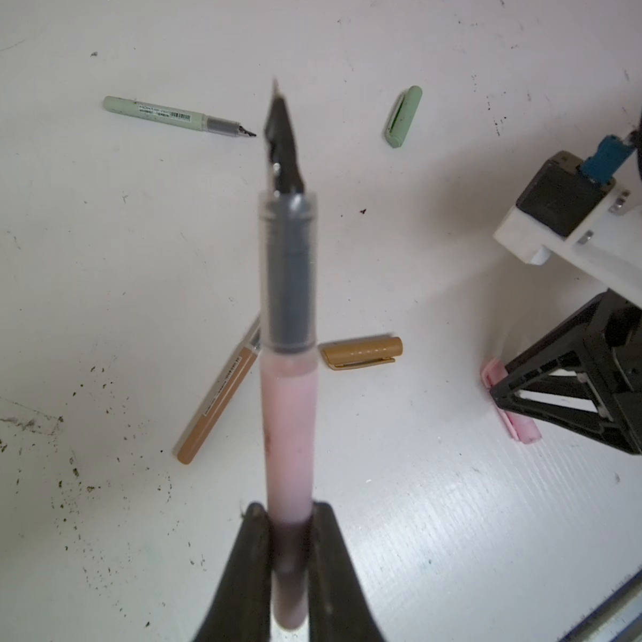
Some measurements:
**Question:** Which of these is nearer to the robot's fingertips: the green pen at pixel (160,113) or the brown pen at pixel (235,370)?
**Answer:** the brown pen

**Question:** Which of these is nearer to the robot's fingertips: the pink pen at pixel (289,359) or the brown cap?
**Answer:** the pink pen

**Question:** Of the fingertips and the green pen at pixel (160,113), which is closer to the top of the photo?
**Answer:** the green pen at pixel (160,113)

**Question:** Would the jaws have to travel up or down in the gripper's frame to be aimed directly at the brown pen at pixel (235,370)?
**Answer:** down

